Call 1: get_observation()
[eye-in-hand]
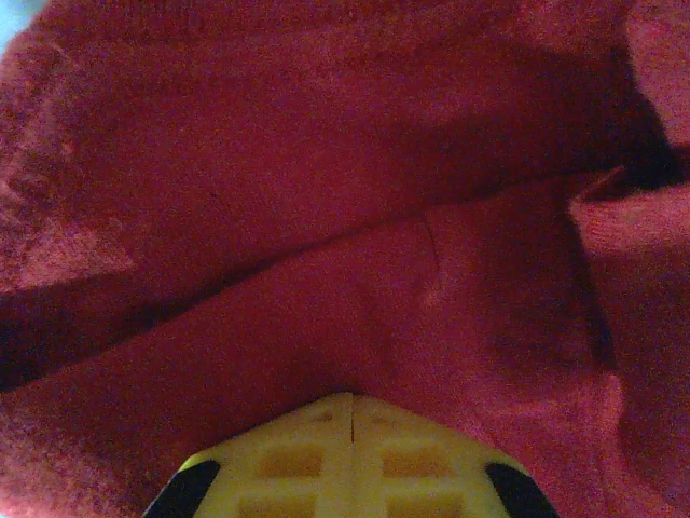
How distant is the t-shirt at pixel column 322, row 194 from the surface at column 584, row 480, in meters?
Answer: 0.092 metres
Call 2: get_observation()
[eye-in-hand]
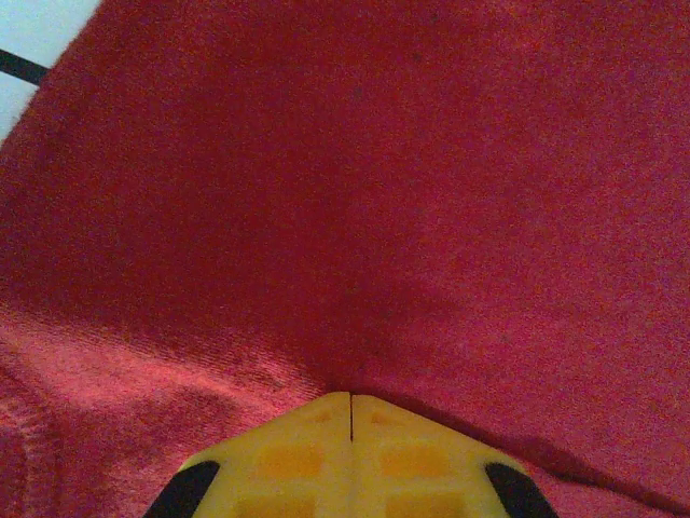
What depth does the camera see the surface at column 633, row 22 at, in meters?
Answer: 0.090 metres
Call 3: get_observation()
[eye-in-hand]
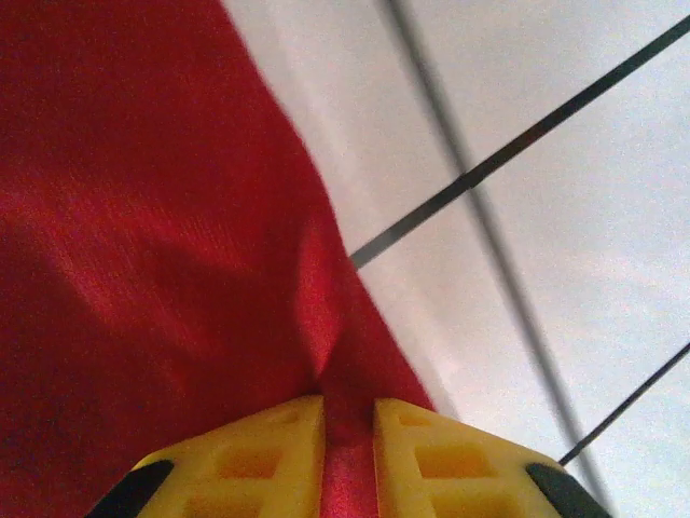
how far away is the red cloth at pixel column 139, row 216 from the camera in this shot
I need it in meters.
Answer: 0.069 metres
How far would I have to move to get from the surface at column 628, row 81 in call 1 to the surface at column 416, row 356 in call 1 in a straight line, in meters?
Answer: 0.074 metres
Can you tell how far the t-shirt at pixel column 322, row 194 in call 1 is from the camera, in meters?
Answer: 0.083 metres
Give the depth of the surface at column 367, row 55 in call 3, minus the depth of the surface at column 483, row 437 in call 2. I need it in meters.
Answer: -0.029 metres
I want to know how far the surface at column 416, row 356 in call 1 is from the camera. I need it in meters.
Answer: 0.091 metres
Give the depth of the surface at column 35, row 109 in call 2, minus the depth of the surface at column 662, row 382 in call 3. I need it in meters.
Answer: -0.061 metres
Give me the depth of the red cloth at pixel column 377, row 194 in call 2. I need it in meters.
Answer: 0.093 metres
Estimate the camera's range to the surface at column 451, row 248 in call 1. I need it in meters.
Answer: 0.090 metres
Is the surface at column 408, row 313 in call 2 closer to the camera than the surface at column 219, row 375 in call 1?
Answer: no
